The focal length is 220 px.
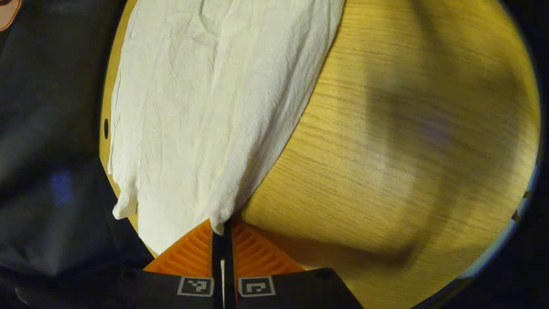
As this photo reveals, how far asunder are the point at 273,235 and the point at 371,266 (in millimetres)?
62

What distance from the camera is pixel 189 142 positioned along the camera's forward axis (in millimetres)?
145

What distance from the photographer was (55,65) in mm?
250

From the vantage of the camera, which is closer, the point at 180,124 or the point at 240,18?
the point at 240,18

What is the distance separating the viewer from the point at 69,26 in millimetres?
230

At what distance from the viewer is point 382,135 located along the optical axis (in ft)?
0.26

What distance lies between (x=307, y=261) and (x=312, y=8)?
148 mm

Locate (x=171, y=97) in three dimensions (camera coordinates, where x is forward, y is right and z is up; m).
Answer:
(0.153, -0.084, 0.053)

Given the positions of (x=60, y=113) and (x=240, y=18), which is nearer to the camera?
(x=240, y=18)

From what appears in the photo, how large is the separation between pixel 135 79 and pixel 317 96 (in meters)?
0.24

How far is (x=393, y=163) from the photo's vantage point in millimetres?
79

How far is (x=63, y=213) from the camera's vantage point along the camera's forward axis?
350 millimetres

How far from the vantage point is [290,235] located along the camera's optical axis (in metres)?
0.11

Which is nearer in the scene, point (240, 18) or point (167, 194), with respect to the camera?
point (240, 18)

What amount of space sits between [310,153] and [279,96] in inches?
1.33

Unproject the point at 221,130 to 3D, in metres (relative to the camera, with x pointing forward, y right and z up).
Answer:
(0.123, -0.031, 0.016)

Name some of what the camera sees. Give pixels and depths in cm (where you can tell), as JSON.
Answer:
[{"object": "white trousers", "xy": [226, 61], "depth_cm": 11.3}, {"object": "black wall", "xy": [41, 108]}, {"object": "wooden tabletop", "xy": [398, 121], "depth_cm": 7.5}]

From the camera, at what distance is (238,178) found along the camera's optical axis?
115 millimetres
